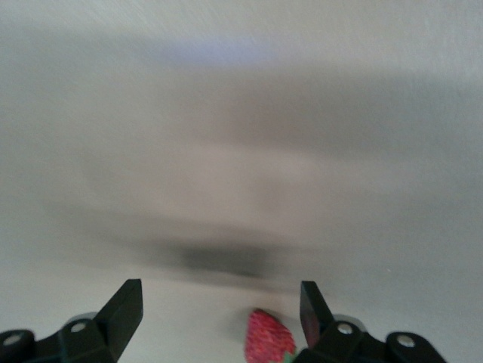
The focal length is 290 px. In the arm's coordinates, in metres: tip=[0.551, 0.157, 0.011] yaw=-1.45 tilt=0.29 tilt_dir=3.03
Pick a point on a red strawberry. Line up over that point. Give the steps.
Red strawberry: at (269, 340)
Spot straight below the gripper: (227, 271)
Gap right in the image ≈ 0.027 m
Gap up in the image ≈ -0.037 m
Image right, in the arm's axes = (cos(yaw), sin(yaw)) = (cos(-1.45), sin(-1.45)) = (0.121, -0.993)
Image up, in the arm's axes = (-sin(yaw), cos(yaw)) = (0.993, 0.121)
Move = gap right × image right + gap up × image up = 0.027 × (0.121, -0.993) + (-0.037) × (0.993, 0.121) = (-0.033, -0.031) m
Target = tip + move = (0.551, 0.157) + (-0.033, -0.031) = (0.518, 0.126) m
Distance to move = √((-0.033)² + (-0.031)²) = 0.045 m
Lined up before moving (within 0.02 m)? 0.045 ≥ 0.02, so no
